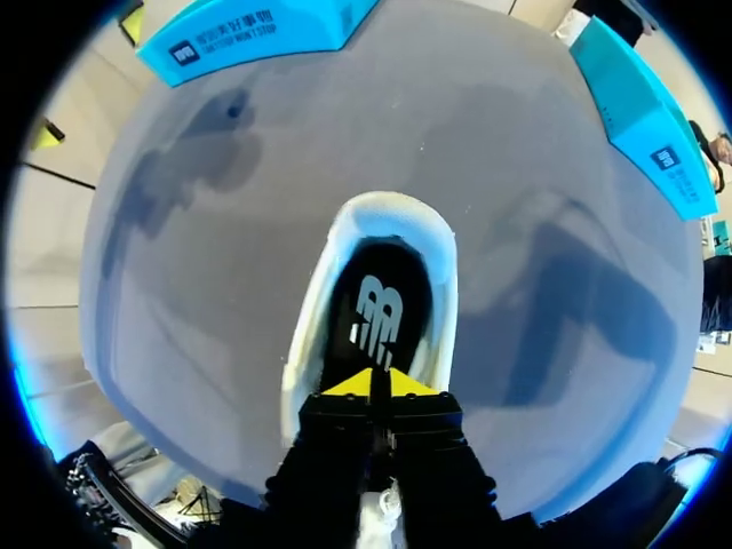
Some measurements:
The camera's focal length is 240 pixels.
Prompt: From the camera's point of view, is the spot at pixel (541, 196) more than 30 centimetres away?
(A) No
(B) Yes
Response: A

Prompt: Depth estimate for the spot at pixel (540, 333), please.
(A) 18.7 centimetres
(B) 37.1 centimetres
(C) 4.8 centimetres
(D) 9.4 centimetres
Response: A

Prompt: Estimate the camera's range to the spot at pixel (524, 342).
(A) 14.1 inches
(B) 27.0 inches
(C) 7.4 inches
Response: C

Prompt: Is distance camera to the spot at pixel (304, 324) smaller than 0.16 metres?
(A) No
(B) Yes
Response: B

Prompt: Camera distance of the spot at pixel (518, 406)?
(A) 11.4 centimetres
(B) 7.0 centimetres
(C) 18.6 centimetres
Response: C

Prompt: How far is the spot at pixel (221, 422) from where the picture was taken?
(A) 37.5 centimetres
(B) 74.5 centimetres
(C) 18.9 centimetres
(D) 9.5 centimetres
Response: C

